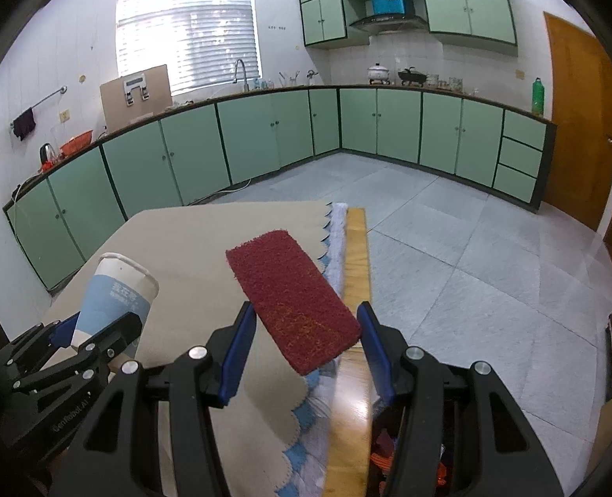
**Question:** How much is the distance from the red sponge @ column 292, row 296 to point column 344, row 297? Report lengths in mm.
**Answer:** 162mm or so.

**Question:** Depth of point column 386, row 148 from the viewer? Report lengths in mm.
**Answer:** 2085mm, roughly.

**Question:** What's the as-the-crow-flies distance from point column 425, row 176 to point column 386, row 148? Report lengths in mm.
**Answer:** About 503mm, straight-line.

**Question:** Which one is more in the foreground, the red sponge @ column 292, row 296 or point column 344, row 297?
**Answer:** The red sponge @ column 292, row 296 sits closer.

**Question:** How much distance lies between point column 421, row 234 and point column 450, row 273, point to point? Report lengths in mm.
**Answer:** Around 308mm, point to point.

**Question:** Distance of point column 157, row 92 from the lens? Report lengths in mm.
**Answer:** Its depth is about 1215mm.

**Question:** distance from point column 157, row 92 to point column 206, row 369? Report lengths in mm.
**Answer:** I'd say 1945mm.

